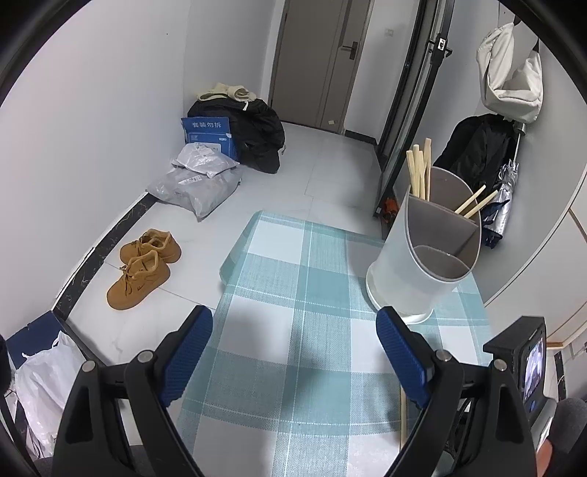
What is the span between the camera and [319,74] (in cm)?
177.7

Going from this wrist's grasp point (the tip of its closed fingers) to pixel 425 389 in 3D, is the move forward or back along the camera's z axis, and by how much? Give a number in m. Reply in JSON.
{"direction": "back", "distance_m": 0.073}

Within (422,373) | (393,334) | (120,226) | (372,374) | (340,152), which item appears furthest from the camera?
(340,152)

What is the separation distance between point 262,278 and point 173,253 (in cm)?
61.0

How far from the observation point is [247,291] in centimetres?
26.7

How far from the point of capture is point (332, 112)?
2.06 metres

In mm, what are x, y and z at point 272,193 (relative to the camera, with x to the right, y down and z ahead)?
(-110, -298, 1171)

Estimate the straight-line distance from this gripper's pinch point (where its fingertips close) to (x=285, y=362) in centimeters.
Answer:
11.8

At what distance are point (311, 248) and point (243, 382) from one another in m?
0.21

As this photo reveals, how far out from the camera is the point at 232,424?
0.16 meters

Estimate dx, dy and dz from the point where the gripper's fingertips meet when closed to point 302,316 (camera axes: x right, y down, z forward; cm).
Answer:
(1.1, 4.3, 12.8)

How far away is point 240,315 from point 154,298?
1.933ft

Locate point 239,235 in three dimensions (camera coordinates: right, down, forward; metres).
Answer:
(-0.227, -0.063, 0.929)

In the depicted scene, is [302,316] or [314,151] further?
[314,151]

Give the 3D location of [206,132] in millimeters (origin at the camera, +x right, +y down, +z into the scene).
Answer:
(-466, -628, 1028)

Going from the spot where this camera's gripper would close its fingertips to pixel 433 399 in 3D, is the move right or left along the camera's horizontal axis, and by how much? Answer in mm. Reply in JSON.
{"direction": "right", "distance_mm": 43}

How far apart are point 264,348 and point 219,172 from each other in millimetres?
982

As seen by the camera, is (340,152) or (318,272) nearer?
(318,272)

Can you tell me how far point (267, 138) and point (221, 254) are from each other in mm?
736

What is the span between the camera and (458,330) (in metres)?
0.27

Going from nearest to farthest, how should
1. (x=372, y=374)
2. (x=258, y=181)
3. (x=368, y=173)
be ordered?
(x=372, y=374) < (x=258, y=181) < (x=368, y=173)

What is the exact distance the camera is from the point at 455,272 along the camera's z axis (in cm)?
20.0

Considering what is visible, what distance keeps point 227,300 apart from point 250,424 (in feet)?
0.47

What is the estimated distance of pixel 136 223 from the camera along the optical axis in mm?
862

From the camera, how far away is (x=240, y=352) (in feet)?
0.70

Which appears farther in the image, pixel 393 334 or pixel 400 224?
pixel 400 224

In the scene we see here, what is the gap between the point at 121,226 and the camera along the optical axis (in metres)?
0.78
